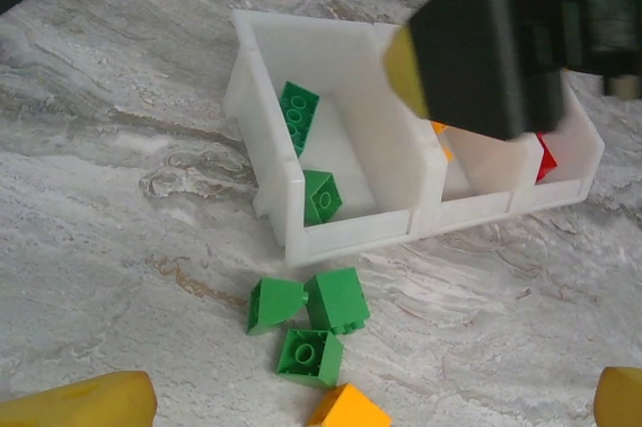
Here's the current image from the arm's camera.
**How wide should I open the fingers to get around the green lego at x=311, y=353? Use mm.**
40 mm

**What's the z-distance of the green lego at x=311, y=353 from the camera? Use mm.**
299 mm

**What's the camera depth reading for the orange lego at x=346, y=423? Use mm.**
272 mm

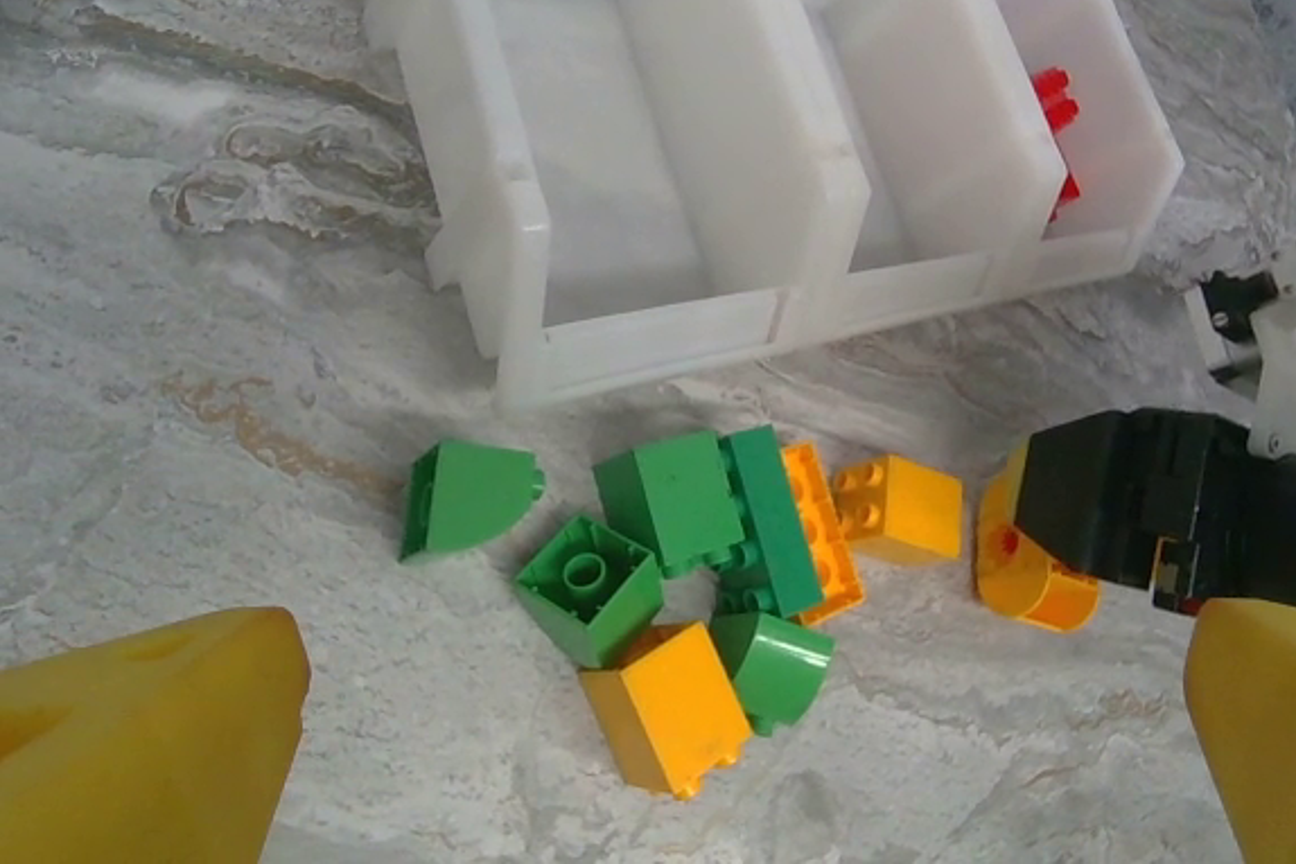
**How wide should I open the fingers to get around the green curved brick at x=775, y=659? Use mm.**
35 mm

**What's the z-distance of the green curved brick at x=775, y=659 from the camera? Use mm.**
286 mm

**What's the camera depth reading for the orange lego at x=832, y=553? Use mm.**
332 mm

